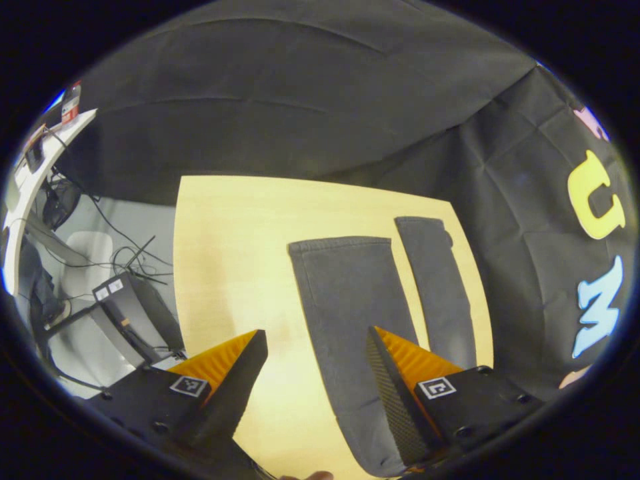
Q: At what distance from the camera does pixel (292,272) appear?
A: approx. 33.7 cm
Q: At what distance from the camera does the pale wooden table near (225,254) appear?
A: approx. 30.1 cm
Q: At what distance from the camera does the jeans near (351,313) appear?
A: approx. 34.1 cm
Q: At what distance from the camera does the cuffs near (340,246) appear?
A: approx. 39.0 cm
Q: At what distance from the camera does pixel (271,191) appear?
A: approx. 37.7 cm
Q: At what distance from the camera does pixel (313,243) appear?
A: approx. 36.9 cm
